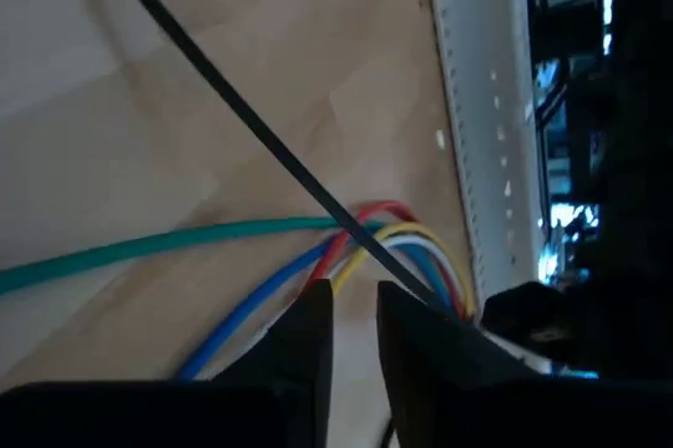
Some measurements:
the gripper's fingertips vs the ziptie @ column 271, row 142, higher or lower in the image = lower
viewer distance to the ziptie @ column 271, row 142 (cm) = 14.6
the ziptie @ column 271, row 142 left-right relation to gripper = left
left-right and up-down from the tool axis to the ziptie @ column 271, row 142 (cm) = left by 2.5, then up by 3.2
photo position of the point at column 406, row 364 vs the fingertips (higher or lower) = lower
